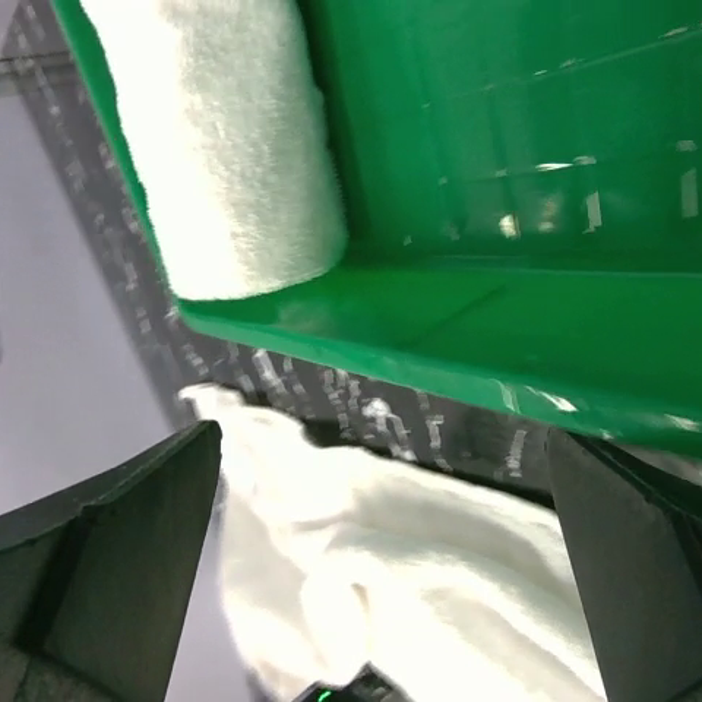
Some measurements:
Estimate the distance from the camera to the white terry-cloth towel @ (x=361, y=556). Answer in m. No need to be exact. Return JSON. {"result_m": 0.31}
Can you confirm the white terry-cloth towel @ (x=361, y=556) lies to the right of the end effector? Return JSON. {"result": false}
